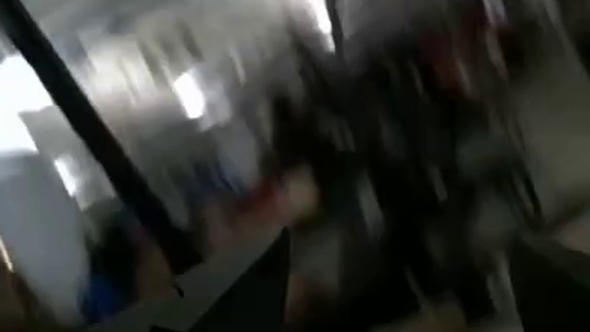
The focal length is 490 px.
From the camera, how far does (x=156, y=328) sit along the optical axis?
0.211 ft

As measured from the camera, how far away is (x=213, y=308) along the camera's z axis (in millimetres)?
68

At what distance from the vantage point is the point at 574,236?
0.790 meters

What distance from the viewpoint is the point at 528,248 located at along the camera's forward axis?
0.291 ft

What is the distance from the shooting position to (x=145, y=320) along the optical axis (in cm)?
6.6
